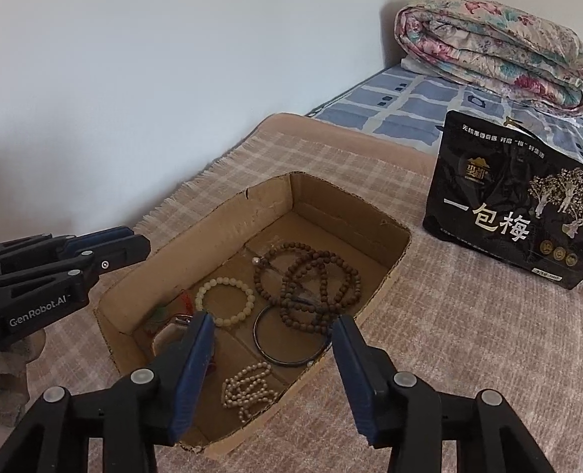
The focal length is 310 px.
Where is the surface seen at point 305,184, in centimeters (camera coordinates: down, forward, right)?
(-5.9, 34.8, 1.6)

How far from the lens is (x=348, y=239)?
340 millimetres

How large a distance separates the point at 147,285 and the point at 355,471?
250 mm

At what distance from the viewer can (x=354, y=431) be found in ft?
0.675

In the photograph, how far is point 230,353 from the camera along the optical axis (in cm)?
25.9

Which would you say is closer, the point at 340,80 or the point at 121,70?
the point at 121,70

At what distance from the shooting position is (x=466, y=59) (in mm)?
761

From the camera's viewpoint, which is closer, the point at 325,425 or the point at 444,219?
the point at 325,425

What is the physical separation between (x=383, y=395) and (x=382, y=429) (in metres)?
0.012

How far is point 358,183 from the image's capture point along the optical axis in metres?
0.434

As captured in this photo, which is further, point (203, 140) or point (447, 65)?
point (447, 65)

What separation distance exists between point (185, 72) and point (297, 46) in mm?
294

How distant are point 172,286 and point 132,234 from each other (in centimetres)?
10.9

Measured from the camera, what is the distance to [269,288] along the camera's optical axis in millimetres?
309

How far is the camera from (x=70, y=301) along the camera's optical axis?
119 mm

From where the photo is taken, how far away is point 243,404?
0.717 feet

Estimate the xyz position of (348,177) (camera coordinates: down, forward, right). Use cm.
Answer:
(-8.7, 44.4, 8.5)

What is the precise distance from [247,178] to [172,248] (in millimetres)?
211

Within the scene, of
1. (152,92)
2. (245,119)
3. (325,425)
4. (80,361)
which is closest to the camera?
(325,425)

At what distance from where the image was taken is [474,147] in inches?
10.72

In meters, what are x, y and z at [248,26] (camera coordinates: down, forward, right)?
(-0.365, 0.438, -0.068)

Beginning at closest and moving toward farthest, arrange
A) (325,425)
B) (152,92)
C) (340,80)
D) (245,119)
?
(325,425), (152,92), (245,119), (340,80)

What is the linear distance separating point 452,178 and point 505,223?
0.267ft
